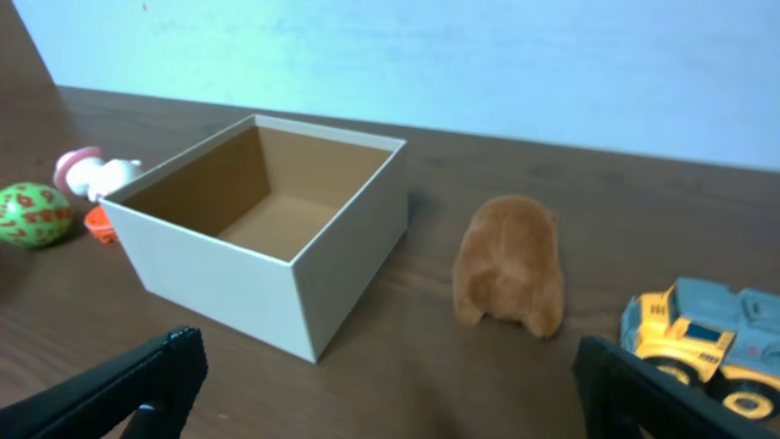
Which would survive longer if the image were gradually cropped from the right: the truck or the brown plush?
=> The brown plush.
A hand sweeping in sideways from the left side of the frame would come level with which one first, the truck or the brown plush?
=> The brown plush.
